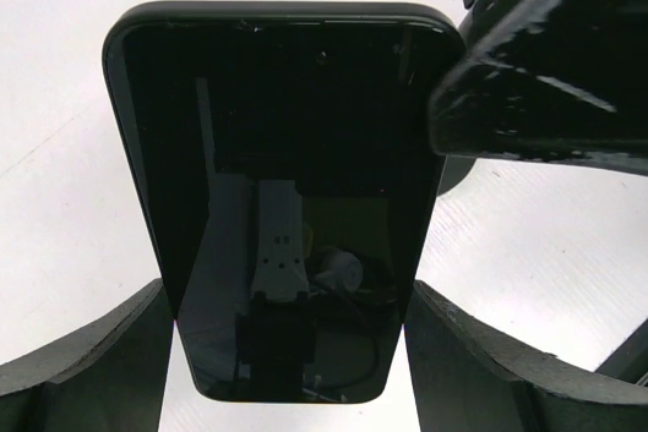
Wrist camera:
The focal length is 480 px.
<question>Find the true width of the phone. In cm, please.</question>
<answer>6.9 centimeters</answer>
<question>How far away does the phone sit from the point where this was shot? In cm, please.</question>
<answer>9.7 centimeters</answer>
